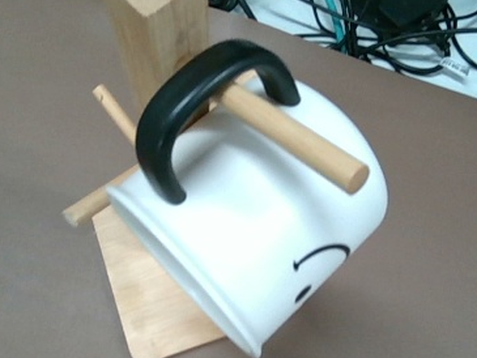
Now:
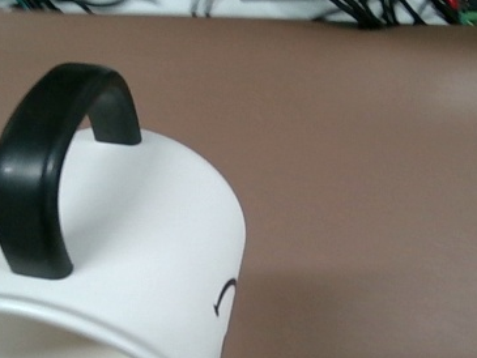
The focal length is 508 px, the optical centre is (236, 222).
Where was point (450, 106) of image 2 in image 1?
out of view
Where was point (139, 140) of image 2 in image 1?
moved
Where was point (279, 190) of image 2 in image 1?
out of view
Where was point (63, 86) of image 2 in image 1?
on the gripper
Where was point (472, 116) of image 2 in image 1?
out of view
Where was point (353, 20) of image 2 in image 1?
out of view
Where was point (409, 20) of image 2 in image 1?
out of view
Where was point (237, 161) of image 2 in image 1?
out of view
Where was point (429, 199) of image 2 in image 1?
out of view
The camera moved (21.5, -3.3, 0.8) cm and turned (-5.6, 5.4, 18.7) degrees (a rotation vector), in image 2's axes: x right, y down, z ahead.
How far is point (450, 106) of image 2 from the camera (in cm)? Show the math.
In image 1: out of view, so can't triangulate
Estimated depth ≈ 51.8 cm
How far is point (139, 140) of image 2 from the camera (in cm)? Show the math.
In image 1: it moved, so can't triangulate
Estimated depth ≈ 15.9 cm
